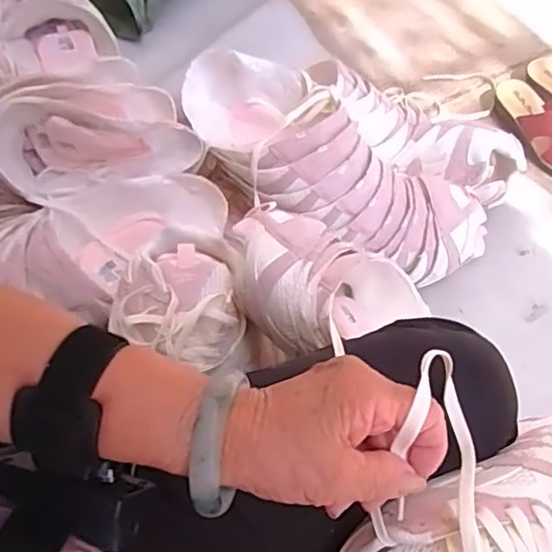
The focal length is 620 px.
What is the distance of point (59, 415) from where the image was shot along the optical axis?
27.7 cm

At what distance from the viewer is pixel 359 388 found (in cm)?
27.3

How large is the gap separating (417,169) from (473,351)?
0.49 metres

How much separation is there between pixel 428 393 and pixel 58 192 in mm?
577

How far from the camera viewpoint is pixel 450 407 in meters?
0.33

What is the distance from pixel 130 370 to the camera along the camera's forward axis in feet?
0.93

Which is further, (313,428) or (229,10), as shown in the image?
(229,10)

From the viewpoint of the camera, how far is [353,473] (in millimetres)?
264

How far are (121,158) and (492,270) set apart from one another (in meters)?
0.50

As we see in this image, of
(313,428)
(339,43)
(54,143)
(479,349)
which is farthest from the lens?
(339,43)

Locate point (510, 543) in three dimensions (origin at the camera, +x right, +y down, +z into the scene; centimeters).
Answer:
(12.2, 14.0, 29.7)

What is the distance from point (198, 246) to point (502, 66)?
0.71 metres

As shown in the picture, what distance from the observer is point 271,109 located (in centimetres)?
78.8

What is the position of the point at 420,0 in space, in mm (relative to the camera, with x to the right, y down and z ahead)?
(278, -518, 1175)

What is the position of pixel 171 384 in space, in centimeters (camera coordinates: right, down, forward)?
(-4.4, 4.8, 28.0)

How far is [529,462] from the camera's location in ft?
1.12

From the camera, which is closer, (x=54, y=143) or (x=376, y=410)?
(x=376, y=410)

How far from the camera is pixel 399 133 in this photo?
0.83m

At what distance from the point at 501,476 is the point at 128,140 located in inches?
23.18

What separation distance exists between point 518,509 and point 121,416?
205mm

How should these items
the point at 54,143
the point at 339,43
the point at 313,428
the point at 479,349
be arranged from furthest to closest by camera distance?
the point at 339,43 > the point at 54,143 > the point at 479,349 > the point at 313,428

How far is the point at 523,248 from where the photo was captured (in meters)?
0.85

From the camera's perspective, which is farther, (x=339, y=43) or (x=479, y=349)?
(x=339, y=43)
